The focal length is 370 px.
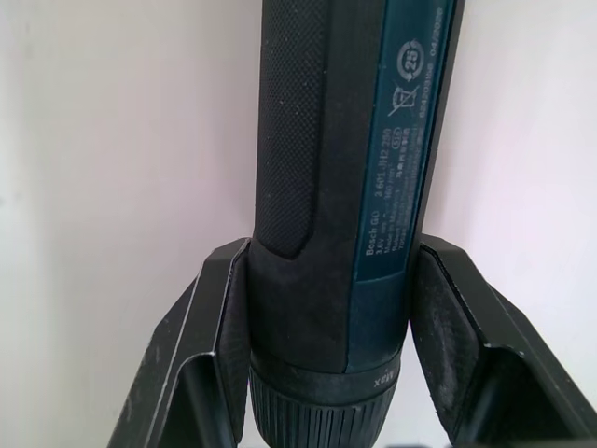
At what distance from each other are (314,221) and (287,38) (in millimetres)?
32

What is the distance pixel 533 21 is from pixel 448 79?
0.048m

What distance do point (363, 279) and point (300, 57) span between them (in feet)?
0.134

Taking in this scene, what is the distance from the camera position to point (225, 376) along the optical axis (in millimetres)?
63

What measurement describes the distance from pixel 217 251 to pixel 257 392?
0.118 feet

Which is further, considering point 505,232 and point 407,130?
point 505,232

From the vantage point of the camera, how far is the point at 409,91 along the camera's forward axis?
61 millimetres

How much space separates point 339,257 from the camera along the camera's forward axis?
0.220 ft

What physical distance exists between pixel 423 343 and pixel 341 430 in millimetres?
26

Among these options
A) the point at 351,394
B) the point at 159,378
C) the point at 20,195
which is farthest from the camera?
the point at 20,195

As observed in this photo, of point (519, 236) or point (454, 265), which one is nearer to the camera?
point (454, 265)

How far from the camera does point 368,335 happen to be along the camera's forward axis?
0.074 metres

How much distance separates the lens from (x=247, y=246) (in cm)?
8.6

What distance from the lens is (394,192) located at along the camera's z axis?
0.215 feet

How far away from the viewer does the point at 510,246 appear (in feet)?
0.372

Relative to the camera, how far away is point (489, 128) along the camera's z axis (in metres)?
0.102

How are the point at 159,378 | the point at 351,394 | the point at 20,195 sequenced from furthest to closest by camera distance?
1. the point at 20,195
2. the point at 351,394
3. the point at 159,378

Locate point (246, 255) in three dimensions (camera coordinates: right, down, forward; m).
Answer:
(-0.012, 0.008, 0.083)

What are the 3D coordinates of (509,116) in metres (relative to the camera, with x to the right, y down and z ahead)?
(0.058, -0.029, 0.101)

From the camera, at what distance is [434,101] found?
0.210 feet

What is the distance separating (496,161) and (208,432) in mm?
100

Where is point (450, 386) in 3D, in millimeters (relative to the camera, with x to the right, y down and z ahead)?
(28, 31, 68)

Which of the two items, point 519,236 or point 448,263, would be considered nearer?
point 448,263
